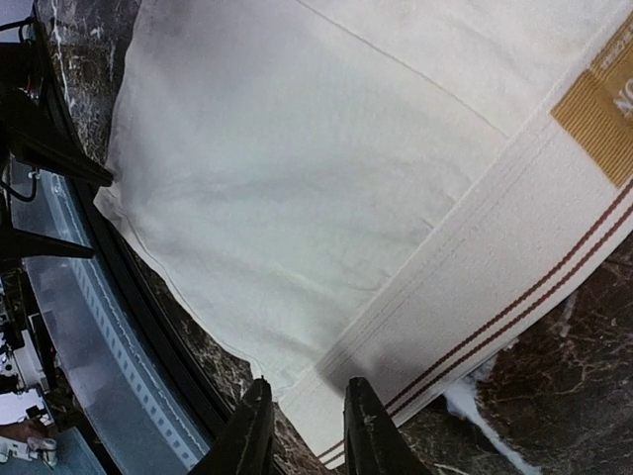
[request] how far till the fingertips are even with the cloth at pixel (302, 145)
Use a full sentence.
[reply] The axial distance from the jaws to the cloth is 4.1 centimeters.
[request] Tell me whether the cloth is above or below the gripper axis in the wrist view, and how far. Use a full sentence.
[reply] The up/down offset of the cloth from the tool axis, in the tool frame, is 6.9 centimeters up.
[request] How far to the side of the end effector does the cloth lie? Use a full sentence.
[reply] Lining my fingers up with the cloth takes a sideways move of 0.2 centimeters left.
